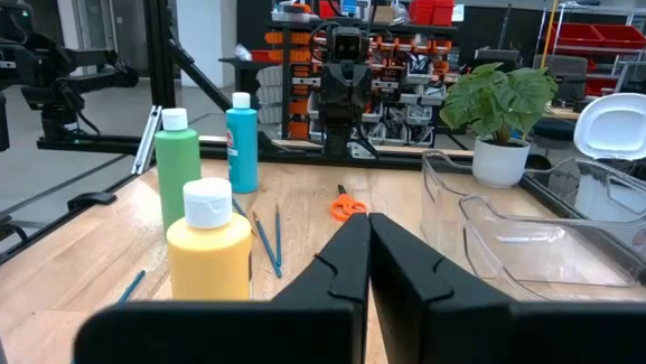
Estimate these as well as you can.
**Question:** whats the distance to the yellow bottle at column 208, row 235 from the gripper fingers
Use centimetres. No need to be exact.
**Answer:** 13

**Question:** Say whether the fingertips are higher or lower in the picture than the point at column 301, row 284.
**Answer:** higher

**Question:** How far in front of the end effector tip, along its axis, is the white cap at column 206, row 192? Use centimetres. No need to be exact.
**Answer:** 10

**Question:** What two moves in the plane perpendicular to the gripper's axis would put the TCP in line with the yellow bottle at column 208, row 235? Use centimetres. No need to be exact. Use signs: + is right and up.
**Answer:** [-8, -6]

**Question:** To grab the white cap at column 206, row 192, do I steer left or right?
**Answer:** left

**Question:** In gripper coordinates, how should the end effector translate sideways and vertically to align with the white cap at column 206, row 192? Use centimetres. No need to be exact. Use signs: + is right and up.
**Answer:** [-8, -3]

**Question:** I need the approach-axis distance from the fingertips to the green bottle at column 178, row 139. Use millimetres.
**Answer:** 301

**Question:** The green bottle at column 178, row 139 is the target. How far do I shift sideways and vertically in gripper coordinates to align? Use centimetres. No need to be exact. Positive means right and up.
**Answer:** [-19, -6]

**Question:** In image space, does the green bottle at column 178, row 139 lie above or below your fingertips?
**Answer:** above

